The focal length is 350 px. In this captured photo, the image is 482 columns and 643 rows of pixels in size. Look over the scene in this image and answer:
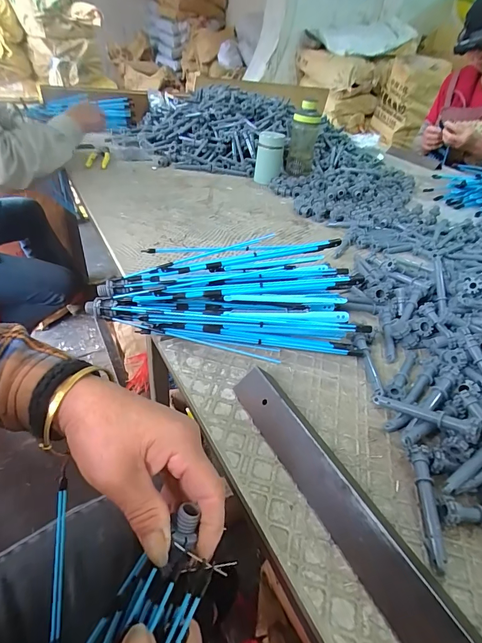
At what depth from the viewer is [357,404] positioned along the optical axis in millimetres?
372

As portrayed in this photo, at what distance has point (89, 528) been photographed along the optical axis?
41.9 centimetres

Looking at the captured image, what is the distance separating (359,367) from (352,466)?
13.4cm

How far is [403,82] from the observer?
2.244 meters

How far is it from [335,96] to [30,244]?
226.1 cm

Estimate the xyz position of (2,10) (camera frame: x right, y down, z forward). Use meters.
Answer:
(-1.037, -1.355, 1.542)

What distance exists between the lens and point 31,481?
3.365 feet

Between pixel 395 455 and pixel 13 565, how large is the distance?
0.412 metres

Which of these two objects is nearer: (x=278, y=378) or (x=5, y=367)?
(x=5, y=367)

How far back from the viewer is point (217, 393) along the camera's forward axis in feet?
1.199

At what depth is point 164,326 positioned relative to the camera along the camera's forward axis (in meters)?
0.411

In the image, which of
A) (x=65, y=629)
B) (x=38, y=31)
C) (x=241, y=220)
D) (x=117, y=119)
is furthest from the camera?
(x=38, y=31)

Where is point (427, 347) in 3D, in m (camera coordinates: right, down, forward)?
(0.239, 0.033, 0.452)

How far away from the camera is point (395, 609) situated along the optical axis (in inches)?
9.09

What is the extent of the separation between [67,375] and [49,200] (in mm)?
1317

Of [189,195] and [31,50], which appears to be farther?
[31,50]

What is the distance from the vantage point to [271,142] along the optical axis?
2.832 feet

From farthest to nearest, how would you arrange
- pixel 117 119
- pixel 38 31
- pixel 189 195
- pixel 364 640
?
pixel 38 31, pixel 117 119, pixel 189 195, pixel 364 640

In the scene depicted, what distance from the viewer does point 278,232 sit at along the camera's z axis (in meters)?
0.697

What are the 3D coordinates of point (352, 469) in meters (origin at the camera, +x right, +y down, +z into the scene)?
(0.099, 0.131, 0.314)

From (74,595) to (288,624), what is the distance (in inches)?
26.04

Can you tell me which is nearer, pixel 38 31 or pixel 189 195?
pixel 189 195

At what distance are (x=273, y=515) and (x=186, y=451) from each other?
0.109m
